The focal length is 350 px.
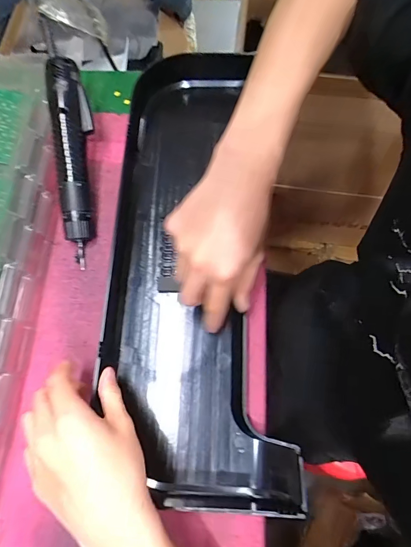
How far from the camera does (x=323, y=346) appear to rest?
1.805 feet

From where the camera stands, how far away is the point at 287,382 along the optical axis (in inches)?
21.18

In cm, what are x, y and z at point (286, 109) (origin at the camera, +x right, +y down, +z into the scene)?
(6.5, -13.3, 28.4)

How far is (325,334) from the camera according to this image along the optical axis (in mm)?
552

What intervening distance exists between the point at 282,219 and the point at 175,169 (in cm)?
46.2

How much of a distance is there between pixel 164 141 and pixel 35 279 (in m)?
0.23

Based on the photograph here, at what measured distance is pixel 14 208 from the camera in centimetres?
38.2

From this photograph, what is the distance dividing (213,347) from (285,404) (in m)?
0.23

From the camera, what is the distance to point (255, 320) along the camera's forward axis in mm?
362

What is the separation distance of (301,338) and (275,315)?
0.06m

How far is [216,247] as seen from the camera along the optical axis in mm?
285

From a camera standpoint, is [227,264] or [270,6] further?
[270,6]

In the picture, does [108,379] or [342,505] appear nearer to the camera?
[108,379]

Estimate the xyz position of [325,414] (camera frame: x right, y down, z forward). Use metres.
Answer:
(0.180, 0.211, 0.519)

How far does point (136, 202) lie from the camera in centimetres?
41.9

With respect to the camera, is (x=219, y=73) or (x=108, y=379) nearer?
(x=108, y=379)

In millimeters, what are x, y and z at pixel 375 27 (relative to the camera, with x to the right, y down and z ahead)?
(133, -193, 275)

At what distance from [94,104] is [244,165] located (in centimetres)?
29.4

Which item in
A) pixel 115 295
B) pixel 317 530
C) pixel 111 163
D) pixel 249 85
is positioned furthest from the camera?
pixel 317 530

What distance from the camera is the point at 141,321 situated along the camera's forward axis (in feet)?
1.22

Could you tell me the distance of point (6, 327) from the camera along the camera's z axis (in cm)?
36.4

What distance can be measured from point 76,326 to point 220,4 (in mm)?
1786

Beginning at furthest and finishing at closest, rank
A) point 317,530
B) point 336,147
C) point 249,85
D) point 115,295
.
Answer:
point 317,530 > point 336,147 > point 115,295 > point 249,85
